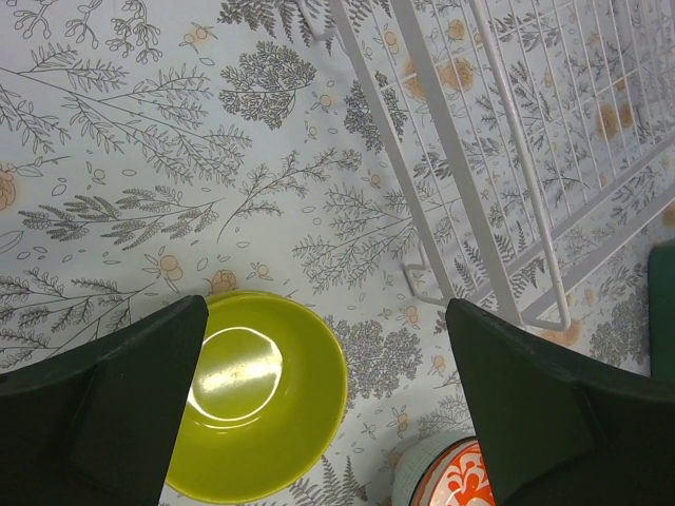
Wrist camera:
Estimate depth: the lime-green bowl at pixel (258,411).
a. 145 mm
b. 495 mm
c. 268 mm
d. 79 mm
c
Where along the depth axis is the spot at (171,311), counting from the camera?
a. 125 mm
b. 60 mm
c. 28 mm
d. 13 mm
a
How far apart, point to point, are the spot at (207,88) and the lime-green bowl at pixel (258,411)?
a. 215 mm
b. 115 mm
a
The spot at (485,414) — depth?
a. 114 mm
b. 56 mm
a
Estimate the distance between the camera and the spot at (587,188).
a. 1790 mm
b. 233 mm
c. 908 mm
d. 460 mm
d
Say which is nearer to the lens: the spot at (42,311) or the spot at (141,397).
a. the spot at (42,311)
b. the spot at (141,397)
b
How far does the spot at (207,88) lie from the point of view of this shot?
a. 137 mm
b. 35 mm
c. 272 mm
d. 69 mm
c
